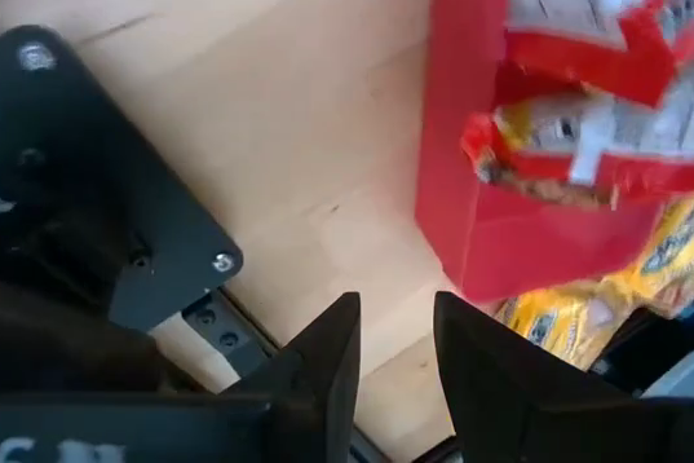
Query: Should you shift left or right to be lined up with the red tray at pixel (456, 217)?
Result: Right.
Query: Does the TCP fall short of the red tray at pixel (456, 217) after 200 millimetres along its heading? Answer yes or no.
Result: No.
